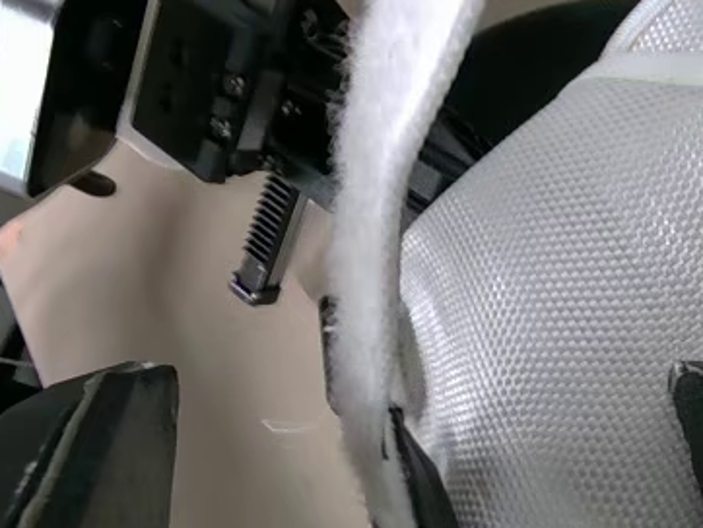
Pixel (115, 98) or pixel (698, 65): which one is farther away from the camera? Pixel (115, 98)
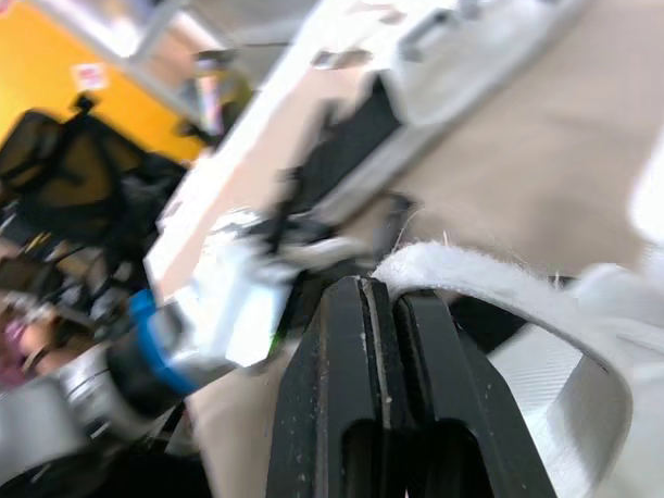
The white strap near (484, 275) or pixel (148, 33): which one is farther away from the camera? Pixel (148, 33)
